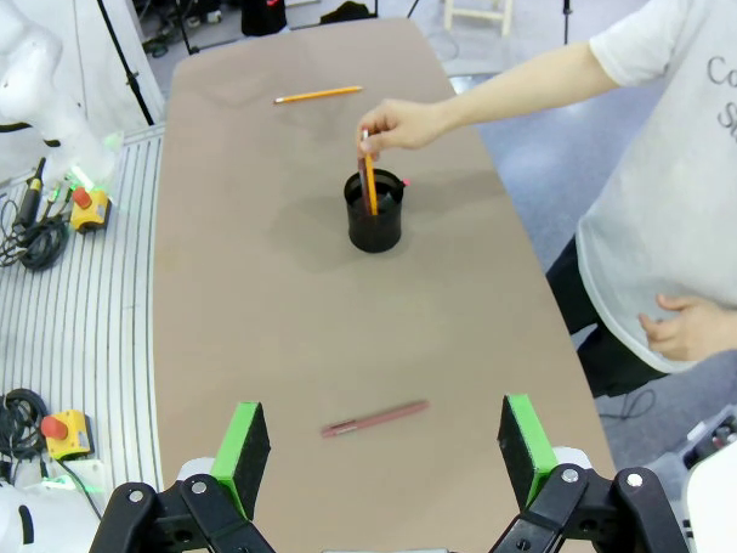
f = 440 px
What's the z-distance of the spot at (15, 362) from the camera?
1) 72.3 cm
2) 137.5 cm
1
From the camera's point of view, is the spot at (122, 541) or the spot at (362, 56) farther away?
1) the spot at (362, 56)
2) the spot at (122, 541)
1
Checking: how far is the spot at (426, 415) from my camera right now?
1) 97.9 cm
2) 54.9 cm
2
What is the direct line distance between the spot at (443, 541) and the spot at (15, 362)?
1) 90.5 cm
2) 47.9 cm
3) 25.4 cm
1
